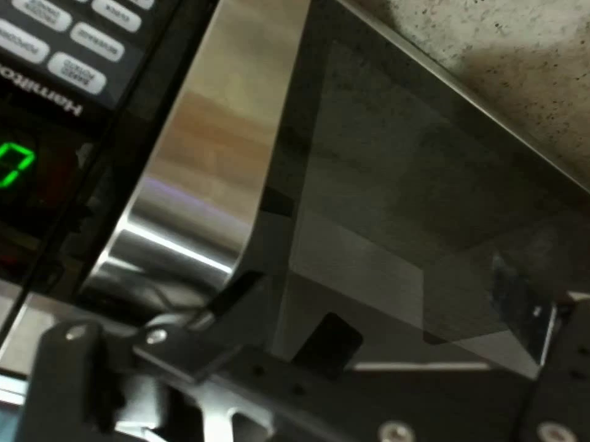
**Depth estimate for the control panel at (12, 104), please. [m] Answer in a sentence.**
The estimated depth of the control panel at (12, 104) from the camera is 0.136 meters.

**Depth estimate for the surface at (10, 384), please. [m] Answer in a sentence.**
The estimated depth of the surface at (10, 384) from the camera is 0.112 meters.

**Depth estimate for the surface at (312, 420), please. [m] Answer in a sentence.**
The estimated depth of the surface at (312, 420) from the camera is 0.076 meters.

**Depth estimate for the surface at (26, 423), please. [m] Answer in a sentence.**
The estimated depth of the surface at (26, 423) from the camera is 0.078 meters.

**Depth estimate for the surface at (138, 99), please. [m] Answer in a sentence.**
The estimated depth of the surface at (138, 99) from the camera is 0.160 meters.

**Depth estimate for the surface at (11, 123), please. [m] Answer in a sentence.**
The estimated depth of the surface at (11, 123) from the camera is 0.134 meters.

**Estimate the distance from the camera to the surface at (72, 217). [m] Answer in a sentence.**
Along the camera's viewing axis, the surface at (72, 217) is 0.133 meters out.

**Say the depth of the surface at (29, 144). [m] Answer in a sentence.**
The camera depth at the surface at (29, 144) is 0.134 meters.

